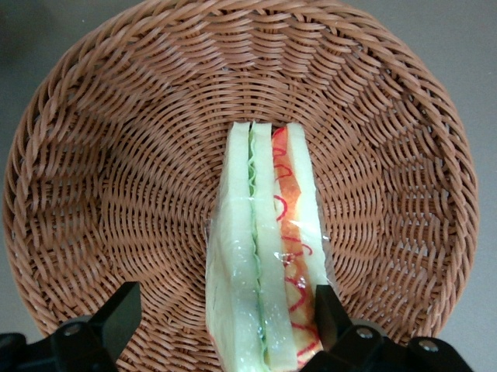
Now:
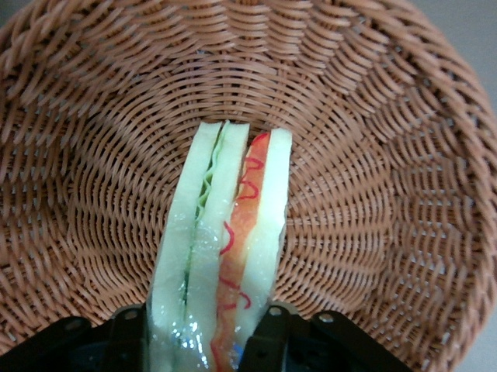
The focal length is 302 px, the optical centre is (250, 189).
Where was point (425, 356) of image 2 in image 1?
[413, 326]
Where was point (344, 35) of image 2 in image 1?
[346, 59]
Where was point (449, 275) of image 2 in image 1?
[431, 256]
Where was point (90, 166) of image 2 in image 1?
[124, 164]
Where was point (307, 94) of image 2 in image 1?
[313, 106]
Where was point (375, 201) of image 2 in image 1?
[369, 197]
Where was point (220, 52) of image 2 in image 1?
[242, 69]
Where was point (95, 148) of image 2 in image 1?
[130, 148]
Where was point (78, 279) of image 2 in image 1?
[107, 266]
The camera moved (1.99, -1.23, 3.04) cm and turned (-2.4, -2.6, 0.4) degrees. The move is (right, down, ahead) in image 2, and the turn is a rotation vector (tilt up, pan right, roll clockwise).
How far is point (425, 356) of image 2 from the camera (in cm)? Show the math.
In image 1: (413, 326)
Lens distortion: small
With the camera's turn undone = (413, 326) rotated by (2.4, 2.6, -0.4) degrees = (429, 313)
Shift in y = 313 - 356 = -43 px
Pixels from centre = 313 - 189 = 124 px
Depth = (focal length * move down - pixels from centre * move ahead) / shift = (302 * (-1.23) - 124 * 3.04) / (-43) = (-371.46 - 376.96) / (-43) = -748.42 / (-43) = 17.4 cm
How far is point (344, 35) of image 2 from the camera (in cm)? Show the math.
In image 1: (346, 59)
Lens distortion: small
With the camera's turn undone = (346, 59) rotated by (2.4, 2.6, -0.4) degrees = (362, 41)
Shift in x = 362 - 344 = 18 px
Pixels from centre = 362 - 250 = 112 px
Depth = (focal length * move right - pixels from centre * move ahead) / shift = (302 * 1.99 - 112 * 3.04) / 18 = (600.98 - 340.48) / 18 = 260.5 / 18 = 14.5 cm
